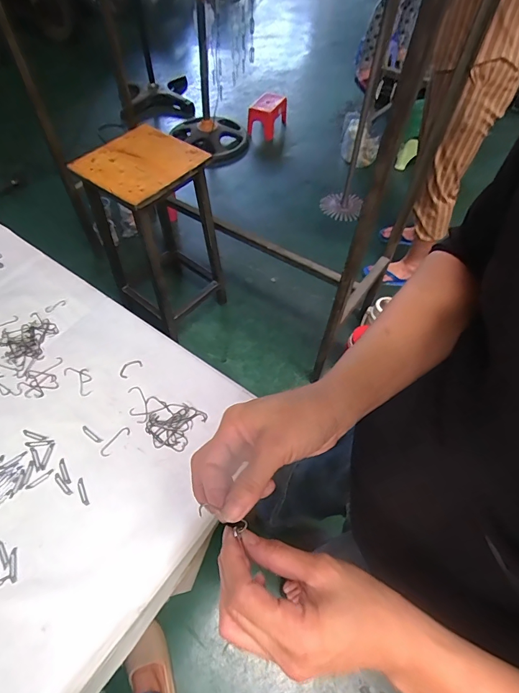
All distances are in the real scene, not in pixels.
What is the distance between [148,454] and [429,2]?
0.683 metres

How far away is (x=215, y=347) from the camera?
59.40 inches

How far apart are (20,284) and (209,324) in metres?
0.997

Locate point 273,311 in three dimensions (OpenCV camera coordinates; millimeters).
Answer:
(57, -146, 1623)

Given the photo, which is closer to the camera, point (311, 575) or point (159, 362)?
point (311, 575)

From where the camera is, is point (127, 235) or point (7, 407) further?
point (127, 235)

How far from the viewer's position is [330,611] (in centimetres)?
20.9

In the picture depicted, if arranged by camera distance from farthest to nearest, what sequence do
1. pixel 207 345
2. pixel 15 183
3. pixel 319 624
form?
pixel 15 183 → pixel 207 345 → pixel 319 624

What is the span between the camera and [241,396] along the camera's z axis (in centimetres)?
48.5

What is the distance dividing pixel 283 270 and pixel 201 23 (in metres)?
1.254

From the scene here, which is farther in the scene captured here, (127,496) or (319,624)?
(127,496)

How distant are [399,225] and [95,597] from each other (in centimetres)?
117.6

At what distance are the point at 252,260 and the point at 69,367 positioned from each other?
132.2 cm

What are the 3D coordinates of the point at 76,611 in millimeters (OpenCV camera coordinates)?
(-178, 258, 343)

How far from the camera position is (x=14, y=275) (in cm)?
60.1

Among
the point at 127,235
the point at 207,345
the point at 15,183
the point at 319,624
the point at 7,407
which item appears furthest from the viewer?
the point at 15,183

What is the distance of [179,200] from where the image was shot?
154.4cm

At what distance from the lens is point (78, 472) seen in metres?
0.420

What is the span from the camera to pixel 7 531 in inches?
14.98

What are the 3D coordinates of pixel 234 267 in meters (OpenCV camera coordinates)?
(-0.114, -0.347, 1.705)

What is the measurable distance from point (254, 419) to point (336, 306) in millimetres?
818

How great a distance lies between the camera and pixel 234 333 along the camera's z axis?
1560 millimetres

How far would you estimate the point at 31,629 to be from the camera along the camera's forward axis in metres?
0.331
